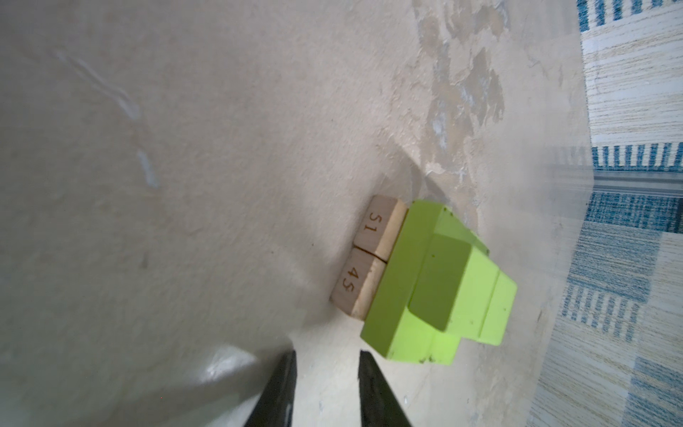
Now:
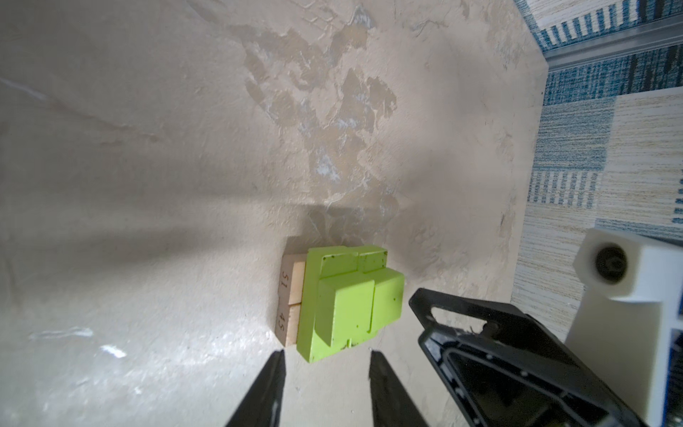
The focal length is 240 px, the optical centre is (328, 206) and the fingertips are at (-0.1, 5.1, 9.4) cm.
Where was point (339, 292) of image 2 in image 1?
[474, 253]
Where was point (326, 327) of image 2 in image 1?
[439, 302]
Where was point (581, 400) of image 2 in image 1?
out of view
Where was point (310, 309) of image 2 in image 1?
[402, 274]
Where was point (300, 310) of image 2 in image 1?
[383, 271]
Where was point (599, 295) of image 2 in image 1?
out of view
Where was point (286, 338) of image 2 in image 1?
[354, 305]
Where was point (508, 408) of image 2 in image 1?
out of view
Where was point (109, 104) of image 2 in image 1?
out of view
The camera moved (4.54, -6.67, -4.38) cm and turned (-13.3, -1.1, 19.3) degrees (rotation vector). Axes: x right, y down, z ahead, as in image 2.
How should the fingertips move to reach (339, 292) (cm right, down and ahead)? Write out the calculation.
Match in image 1: (474, 253)
Lens distortion: small
Without the rotation = (474, 253) rotated by (13.3, 1.1, -19.3) degrees = (479, 146)
Parallax in y = 146 - 292 = -146 px
Pixels from centre = 146 - 206 = -60 px
Depth = (focal length × move down - pixels from centre × move ahead) / parallax = (240 × (-6.67) - (-60) × (-4.38)) / (-146) = (-1600.8 - 262.8) / (-146) = -1863.6 / (-146) = 12.8 cm
Right of the camera ≈ 0.6 cm
Down from the camera ≈ 4.3 cm
Offset = (right, down, depth) - fingertips = (0.6, 4.3, 12.8) - (-0.1, 5.1, 9.4) = (0.7, -0.8, 3.4) cm
Between the fingers? no
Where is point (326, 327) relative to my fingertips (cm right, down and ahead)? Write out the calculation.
Match in image 1: (439, 302)
Lens distortion: small
Without the rotation = (439, 302) rotated by (13.3, 1.1, -19.3) degrees = (455, 203)
Parallax in x = 455 - 326 = 129 px
Pixels from centre = 455 - 328 = 127 px
Depth = (focal length × move right - pixels from centre × move ahead) / parallax = (240 × 4.54 - 127 × (-4.38)) / 129 = (1089.6 - (-556.26)) / 129 = 1645.86 / 129 = 12.8 cm
Right of the camera ≈ -0.1 cm
Down from the camera ≈ 6.0 cm
Offset = (right, down, depth) - fingertips = (-0.1, 6.0, 12.8) - (-0.1, 5.1, 9.4) = (0.0, 0.9, 3.4) cm
Between the fingers? no
